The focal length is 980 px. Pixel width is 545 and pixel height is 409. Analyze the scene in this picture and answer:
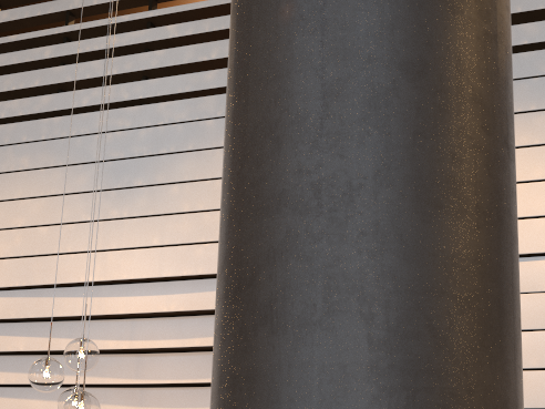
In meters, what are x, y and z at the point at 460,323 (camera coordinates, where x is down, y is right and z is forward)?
(0.13, 0.20, 1.05)

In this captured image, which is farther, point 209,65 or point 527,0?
point 209,65

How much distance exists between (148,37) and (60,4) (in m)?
0.80

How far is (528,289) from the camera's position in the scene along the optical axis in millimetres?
4545

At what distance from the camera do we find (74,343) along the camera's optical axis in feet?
15.1

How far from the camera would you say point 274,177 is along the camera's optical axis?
3.69ft

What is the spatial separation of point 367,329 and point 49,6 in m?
5.62

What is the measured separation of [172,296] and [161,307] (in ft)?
0.28

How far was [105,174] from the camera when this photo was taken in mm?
5596

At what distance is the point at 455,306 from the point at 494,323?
0.20 feet

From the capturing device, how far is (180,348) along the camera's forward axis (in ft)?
17.4

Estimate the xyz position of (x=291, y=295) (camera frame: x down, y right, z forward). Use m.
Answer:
(0.10, 0.02, 1.06)

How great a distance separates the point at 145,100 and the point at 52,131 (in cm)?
61

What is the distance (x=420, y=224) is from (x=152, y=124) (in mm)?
4626

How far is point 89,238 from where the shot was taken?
503 cm

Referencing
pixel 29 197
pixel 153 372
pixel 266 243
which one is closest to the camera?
pixel 266 243

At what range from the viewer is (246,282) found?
1.11 meters

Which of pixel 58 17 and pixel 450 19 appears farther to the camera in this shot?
pixel 58 17

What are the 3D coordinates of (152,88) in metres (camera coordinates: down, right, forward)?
(-0.67, -0.69, 5.67)

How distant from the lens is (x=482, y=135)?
3.74 ft

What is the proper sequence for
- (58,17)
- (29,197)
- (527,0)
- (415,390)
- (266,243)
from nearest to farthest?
(415,390) → (266,243) → (527,0) → (29,197) → (58,17)

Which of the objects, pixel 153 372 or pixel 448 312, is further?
pixel 153 372

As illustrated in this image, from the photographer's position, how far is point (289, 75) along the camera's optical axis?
115 centimetres
